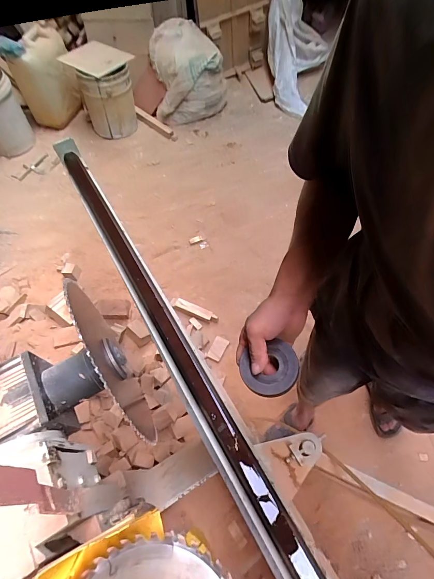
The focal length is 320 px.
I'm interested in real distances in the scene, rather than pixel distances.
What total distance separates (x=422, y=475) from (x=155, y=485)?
977mm

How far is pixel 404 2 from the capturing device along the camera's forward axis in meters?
0.203

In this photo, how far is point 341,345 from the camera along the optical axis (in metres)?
0.614

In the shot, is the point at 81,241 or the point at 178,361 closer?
the point at 178,361

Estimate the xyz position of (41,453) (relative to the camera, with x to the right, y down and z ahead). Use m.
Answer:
(-0.247, 0.231, 0.452)

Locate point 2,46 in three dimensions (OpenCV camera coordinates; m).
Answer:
(-1.118, -1.264, 1.674)

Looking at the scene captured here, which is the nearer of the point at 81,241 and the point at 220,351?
the point at 220,351

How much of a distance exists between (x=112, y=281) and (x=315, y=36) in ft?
6.379

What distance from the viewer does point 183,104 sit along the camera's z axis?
1.600 m

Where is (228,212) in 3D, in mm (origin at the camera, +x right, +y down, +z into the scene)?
(58, -384, 1593)

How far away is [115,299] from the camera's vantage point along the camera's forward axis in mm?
1395

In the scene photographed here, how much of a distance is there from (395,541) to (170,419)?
0.854m

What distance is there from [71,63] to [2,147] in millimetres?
644

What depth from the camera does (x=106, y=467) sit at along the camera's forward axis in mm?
1040

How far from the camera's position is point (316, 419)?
4.272ft

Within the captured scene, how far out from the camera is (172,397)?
46.36 inches

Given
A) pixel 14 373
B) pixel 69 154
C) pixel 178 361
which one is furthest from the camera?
pixel 69 154

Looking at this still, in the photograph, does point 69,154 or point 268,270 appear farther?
point 268,270

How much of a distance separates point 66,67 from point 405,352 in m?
2.057

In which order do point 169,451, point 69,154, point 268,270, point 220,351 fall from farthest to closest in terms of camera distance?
point 268,270, point 220,351, point 169,451, point 69,154

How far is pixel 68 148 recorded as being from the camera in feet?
2.894

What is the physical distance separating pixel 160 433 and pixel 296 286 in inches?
35.26

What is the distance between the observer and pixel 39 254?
5.171 feet
